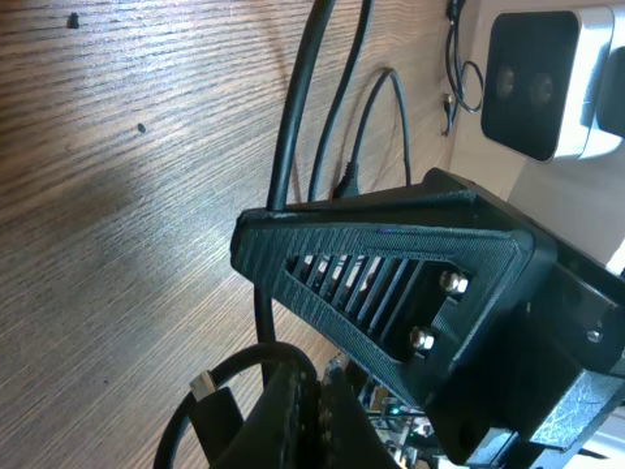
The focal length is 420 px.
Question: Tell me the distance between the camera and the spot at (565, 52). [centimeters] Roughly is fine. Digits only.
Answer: 11

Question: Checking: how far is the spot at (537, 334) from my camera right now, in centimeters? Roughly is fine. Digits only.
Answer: 12

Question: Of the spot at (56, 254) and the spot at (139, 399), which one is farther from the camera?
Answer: spot at (139, 399)

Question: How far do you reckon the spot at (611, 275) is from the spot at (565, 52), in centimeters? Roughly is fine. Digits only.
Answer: 6

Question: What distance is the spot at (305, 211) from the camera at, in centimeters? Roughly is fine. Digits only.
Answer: 13

